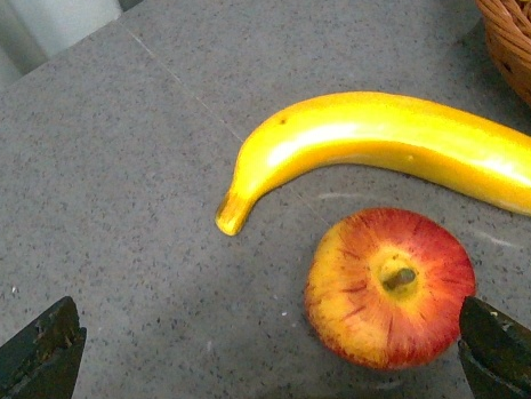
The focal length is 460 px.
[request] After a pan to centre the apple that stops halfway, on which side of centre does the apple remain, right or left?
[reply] right
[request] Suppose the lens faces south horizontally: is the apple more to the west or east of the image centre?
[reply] west
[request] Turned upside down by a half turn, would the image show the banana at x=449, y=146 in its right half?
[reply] no
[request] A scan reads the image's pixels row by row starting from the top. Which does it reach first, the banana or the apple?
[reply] the banana
